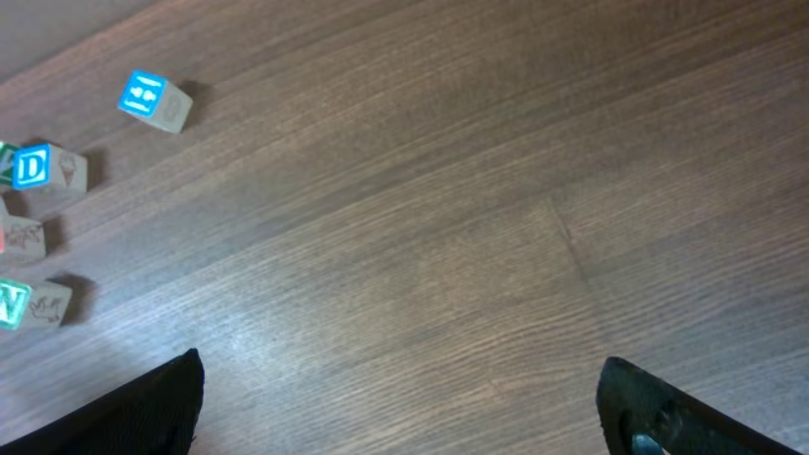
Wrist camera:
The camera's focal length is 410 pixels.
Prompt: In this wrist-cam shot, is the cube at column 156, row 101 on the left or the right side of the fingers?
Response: Left

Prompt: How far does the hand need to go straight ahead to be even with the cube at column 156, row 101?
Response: 22.3 cm

